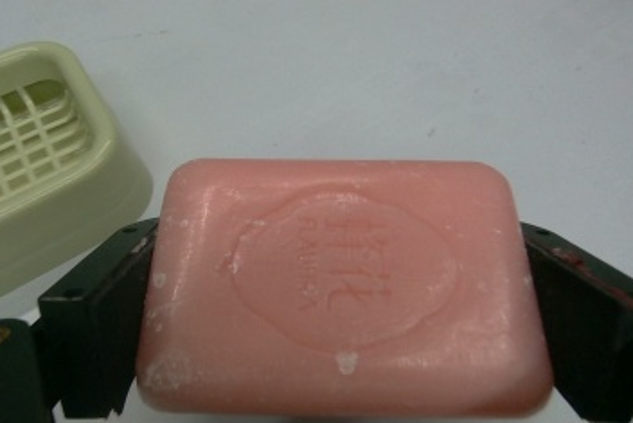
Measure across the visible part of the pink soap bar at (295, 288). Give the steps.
Physical size: about 7.2 cm
Opposite edges: (150, 288), (531, 288)
Size in the image = 531 - 150 = 381 px
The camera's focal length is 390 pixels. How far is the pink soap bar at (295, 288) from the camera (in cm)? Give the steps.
Distance = focal length * physical size / size in the image = 390 * 7.2 / 381 = 7.4 cm
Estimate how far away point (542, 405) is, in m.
0.07
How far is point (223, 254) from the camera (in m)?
0.07
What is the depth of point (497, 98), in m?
0.18
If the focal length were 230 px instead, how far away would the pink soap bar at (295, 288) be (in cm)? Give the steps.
Distance = focal length * physical size / size in the image = 230 * 7.2 / 381 = 4.3 cm
